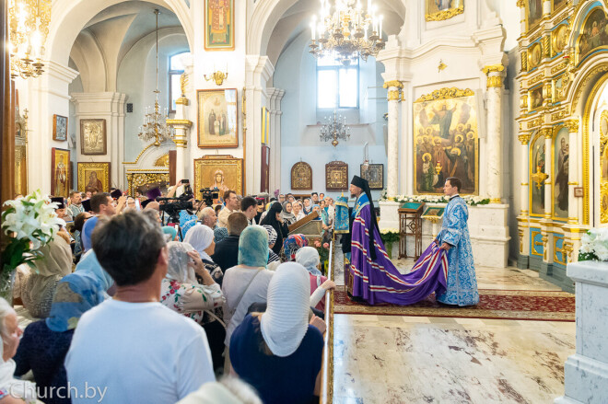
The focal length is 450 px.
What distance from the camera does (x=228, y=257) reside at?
152 inches

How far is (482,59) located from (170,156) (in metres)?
10.4

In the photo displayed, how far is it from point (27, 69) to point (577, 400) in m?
7.93

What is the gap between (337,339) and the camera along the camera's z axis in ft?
16.3

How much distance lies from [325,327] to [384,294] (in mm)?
3823

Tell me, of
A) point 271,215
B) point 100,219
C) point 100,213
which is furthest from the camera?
point 271,215

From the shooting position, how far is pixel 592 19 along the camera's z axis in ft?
22.9

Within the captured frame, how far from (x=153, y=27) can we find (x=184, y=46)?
5.27ft

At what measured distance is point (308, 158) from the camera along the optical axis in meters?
20.7

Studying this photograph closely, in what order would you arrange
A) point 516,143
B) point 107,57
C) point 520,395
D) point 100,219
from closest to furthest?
point 100,219, point 520,395, point 516,143, point 107,57

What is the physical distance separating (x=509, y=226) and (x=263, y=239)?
947 cm

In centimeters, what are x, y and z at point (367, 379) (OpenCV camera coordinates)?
(54, 152, 387)

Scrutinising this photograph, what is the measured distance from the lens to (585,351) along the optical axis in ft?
10.7

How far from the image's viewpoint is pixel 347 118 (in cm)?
2127

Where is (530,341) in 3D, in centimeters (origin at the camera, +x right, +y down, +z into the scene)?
(244, 151, 487)

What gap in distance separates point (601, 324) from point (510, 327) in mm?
2369

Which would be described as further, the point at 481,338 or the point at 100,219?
the point at 481,338

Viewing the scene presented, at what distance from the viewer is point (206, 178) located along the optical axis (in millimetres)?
13008

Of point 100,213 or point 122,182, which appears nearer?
point 100,213

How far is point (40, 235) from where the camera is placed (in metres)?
2.23

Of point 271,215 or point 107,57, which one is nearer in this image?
point 271,215

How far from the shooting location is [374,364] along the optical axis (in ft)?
13.8

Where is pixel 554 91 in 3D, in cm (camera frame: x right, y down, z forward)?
(463, -204, 835)
